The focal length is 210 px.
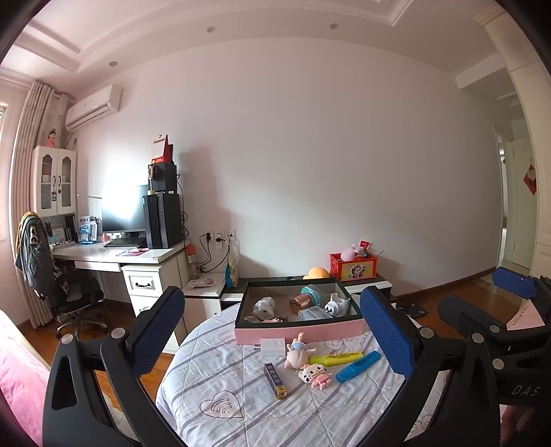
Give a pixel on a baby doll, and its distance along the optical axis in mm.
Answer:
[298, 354], 334 mm

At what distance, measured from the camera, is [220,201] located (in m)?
1.602

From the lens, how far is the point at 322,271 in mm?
1384

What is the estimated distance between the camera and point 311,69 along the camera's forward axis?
1483 mm

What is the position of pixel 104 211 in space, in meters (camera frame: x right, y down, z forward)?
(-1.448, -0.131, 1.431)

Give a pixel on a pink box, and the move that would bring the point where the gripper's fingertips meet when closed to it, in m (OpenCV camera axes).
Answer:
(298,328), offset (0.059, 0.180, 0.275)

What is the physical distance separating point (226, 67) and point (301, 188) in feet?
4.291

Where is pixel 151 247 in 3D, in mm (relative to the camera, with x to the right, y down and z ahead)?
(-812, 144, 1284)

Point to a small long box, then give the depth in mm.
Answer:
(276, 380), 285 mm

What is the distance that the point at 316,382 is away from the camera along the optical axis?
27.4 cm

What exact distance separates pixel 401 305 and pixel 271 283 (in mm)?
1658

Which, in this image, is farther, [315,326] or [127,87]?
[127,87]

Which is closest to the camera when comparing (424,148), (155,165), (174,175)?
(155,165)

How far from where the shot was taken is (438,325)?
1.178 m

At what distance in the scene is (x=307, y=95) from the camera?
1517 millimetres

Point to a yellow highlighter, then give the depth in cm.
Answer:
(336,358), 33.0 cm

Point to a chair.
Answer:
(69,292)

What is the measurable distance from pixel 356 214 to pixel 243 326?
4.783ft

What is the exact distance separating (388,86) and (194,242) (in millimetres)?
2307

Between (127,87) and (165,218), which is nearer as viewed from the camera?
(165,218)

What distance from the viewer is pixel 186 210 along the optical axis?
1606 mm

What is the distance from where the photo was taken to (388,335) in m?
0.073

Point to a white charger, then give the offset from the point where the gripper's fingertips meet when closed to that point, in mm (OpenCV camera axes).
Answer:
(274, 346), offset (8, 209, 249)
